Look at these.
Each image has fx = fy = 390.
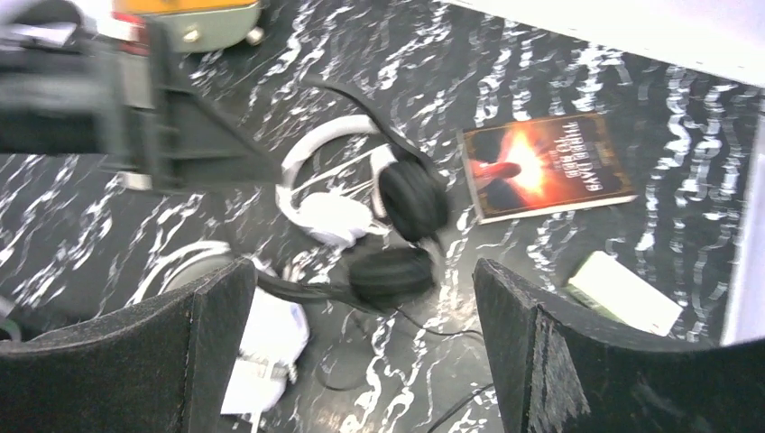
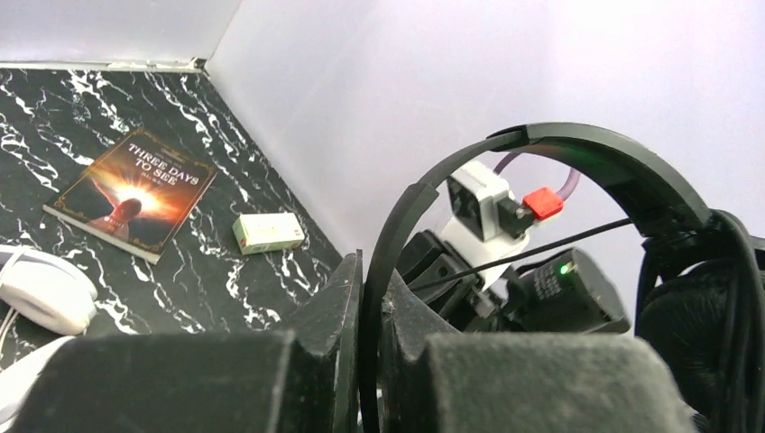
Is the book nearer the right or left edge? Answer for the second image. left
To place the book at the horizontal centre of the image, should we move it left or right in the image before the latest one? left
